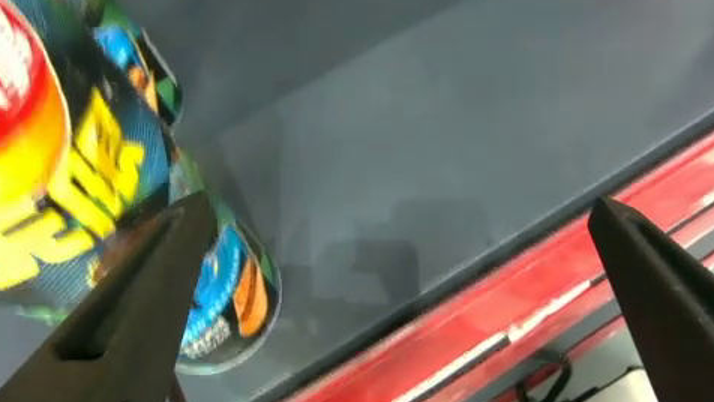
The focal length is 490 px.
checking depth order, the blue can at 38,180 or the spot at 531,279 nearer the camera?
blue can at 38,180
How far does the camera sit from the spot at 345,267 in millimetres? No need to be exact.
224
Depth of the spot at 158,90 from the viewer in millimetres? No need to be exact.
257
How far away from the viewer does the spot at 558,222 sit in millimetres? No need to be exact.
223
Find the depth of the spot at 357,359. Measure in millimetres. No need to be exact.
205
